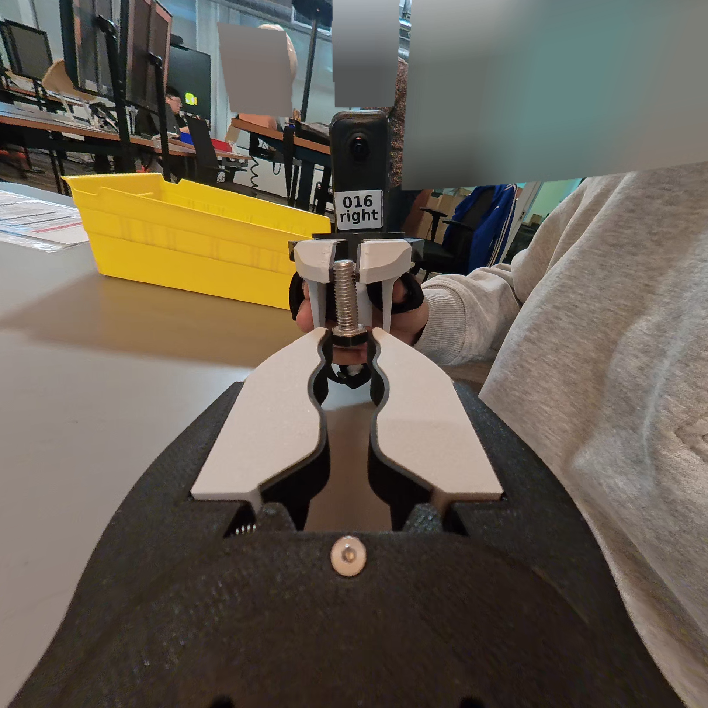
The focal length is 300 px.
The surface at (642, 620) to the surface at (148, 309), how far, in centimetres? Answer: 44.4 centimetres
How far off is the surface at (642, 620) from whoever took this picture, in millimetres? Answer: 143 millimetres
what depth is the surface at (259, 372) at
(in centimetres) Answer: 9.9 centimetres
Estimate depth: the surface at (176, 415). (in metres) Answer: 0.219 metres
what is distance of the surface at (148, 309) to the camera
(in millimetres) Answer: 326 millimetres
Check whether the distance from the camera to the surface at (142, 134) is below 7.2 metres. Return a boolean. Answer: True
